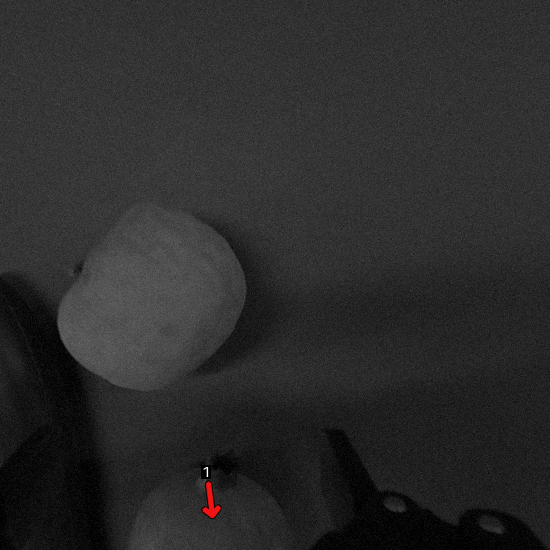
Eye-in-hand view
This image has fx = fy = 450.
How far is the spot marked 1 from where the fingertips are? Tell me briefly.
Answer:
The spot marked 1 is located 4.1 cm from the end effector's fingertips.
